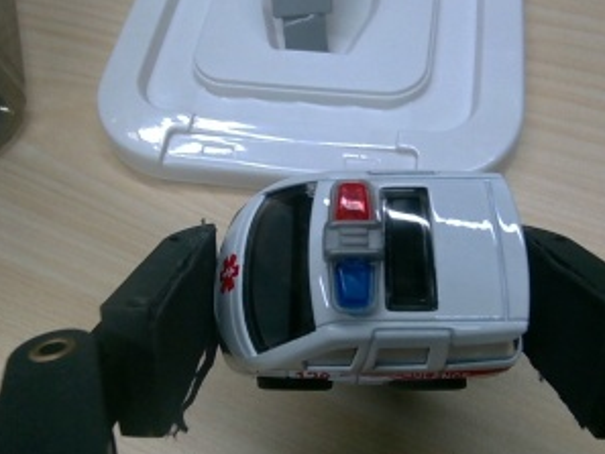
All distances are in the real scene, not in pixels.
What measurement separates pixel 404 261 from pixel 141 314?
0.137ft

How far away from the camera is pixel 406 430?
5.11 inches

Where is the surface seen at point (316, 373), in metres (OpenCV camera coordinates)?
(0.003, 0.026, 0.078)

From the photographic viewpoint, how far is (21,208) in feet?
0.574

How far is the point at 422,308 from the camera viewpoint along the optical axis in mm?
71

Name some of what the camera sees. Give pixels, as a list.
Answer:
- white toy ambulance [379,275]

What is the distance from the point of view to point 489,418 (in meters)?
0.129

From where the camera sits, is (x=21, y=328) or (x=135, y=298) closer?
(x=135, y=298)

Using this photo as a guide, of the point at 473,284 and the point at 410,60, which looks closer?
the point at 473,284

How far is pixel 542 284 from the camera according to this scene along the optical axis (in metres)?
0.079

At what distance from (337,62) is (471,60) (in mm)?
55

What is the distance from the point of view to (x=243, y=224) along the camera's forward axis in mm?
86

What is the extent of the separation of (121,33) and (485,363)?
19.6cm

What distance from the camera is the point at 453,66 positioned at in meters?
0.176

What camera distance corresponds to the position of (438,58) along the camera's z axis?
0.178 m

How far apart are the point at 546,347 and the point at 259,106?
135mm

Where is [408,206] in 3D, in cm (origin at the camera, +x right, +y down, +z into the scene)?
(1.9, -0.4, 7.8)

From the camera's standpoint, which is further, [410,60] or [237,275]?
[410,60]
